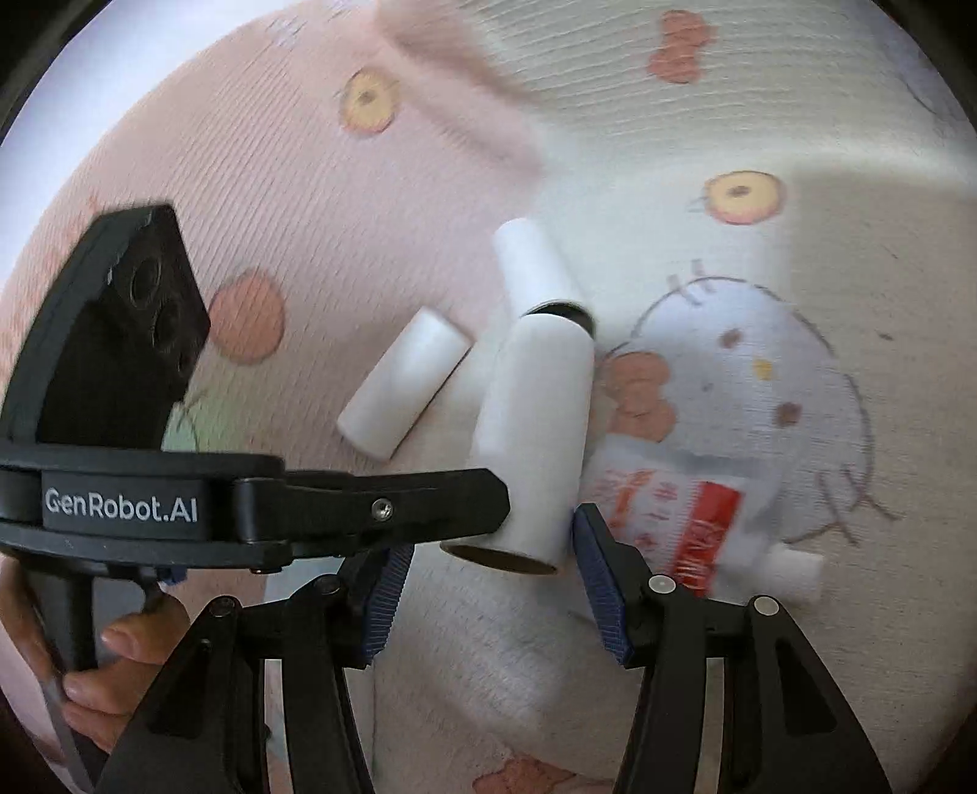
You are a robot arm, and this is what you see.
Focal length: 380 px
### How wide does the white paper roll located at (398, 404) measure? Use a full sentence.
To grasp the white paper roll located at (398, 404), the gripper must open about 39 mm.

